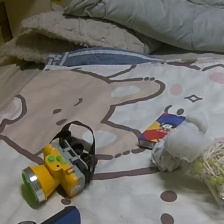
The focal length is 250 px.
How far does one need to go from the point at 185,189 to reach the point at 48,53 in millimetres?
628

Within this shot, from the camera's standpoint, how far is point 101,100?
0.53m

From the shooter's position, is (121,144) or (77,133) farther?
(77,133)

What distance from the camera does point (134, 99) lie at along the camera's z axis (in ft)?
1.69

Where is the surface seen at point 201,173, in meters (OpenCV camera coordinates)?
(0.103, 0.071, 0.265)

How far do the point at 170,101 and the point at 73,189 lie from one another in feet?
0.90

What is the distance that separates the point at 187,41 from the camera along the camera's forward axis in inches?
28.62

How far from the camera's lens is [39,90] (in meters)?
0.57

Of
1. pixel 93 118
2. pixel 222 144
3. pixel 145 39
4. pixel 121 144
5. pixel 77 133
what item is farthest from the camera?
pixel 145 39

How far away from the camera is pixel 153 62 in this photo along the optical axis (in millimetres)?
624

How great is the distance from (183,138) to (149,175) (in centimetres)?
7.6

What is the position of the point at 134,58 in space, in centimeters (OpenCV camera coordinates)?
(5.8, -14.8, 66.8)

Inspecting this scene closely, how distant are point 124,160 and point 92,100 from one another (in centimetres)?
21.2

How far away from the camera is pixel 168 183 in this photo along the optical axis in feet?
0.98

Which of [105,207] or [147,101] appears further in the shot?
[147,101]

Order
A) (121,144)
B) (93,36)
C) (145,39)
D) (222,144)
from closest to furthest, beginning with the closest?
(222,144) < (121,144) < (93,36) < (145,39)

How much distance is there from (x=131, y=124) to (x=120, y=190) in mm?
159

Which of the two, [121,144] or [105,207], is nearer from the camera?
[105,207]

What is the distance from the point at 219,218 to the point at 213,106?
261 millimetres

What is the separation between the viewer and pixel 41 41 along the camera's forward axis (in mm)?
769

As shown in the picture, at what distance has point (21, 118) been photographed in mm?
484

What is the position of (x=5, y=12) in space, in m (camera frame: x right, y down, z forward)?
(-0.530, -0.494, 1.042)

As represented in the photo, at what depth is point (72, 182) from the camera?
0.30m
